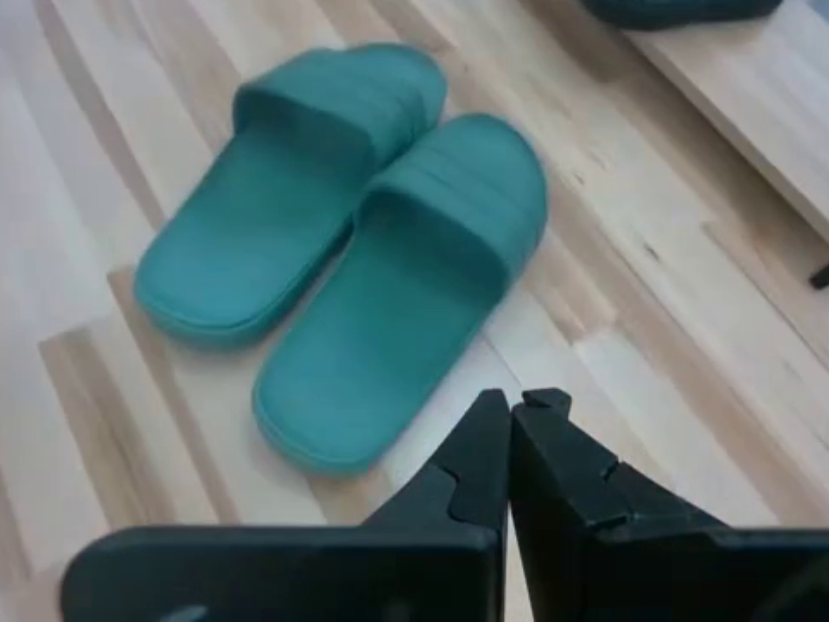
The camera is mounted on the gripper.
<question>is the teal slide at 453,213 thinner than 0.04 m across
1: No
2: Yes</question>
<answer>1</answer>
<question>Estimate the camera's range to the teal slide at 453,213.
1: 0.302 m
2: 0.592 m
3: 0.154 m</question>
<answer>1</answer>
